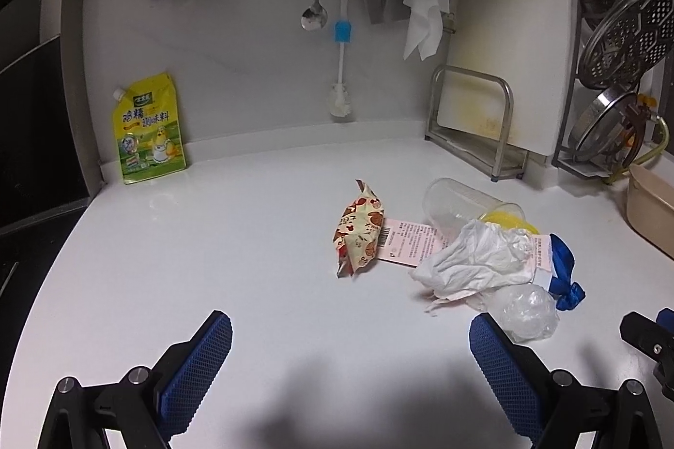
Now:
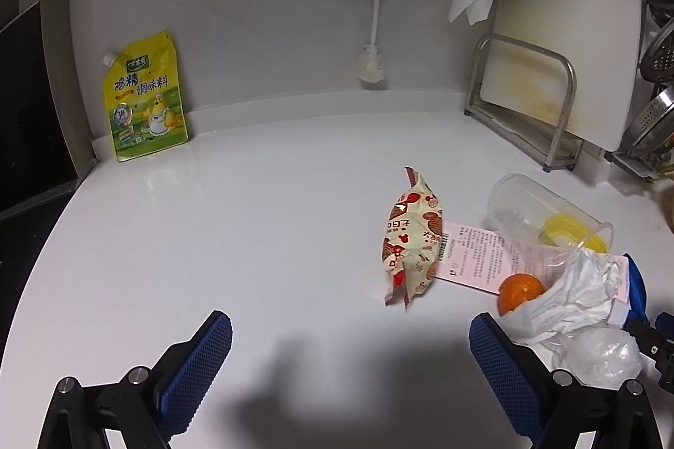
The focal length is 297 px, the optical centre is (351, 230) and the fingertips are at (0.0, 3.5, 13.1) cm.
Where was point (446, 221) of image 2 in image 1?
[389, 219]
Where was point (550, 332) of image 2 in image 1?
[469, 290]
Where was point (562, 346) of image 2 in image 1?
[484, 303]
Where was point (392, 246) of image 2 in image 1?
[341, 233]
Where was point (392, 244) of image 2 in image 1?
[341, 232]
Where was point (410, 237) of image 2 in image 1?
[355, 227]
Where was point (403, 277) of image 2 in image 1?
[346, 251]
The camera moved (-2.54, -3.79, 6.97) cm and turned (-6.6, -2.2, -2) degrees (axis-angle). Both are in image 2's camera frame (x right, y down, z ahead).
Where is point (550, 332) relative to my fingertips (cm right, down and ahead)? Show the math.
Same point in image 1: (469, 290)
Lens distortion: too large to triangulate
Depth by eye ≈ 14.8 cm
Right of the camera ≈ 12.5 cm
Down from the camera ≈ 6.4 cm
Offset = (right, down, depth) - fingertips = (12.5, 6.4, 14.8) - (0.0, 3.5, 13.1) = (12.5, 2.9, 1.7) cm
Between the fingers? no
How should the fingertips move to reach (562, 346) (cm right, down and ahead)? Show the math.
Same point in image 1: (484, 303)
Lens distortion: too large to triangulate
Depth by eye ≈ 15.0 cm
Right of the camera ≈ 14.1 cm
Down from the camera ≈ 7.7 cm
Offset = (right, down, depth) - fingertips = (14.1, 7.7, 15.0) - (0.0, 3.5, 13.1) = (14.1, 4.2, 1.9) cm
Between the fingers? no
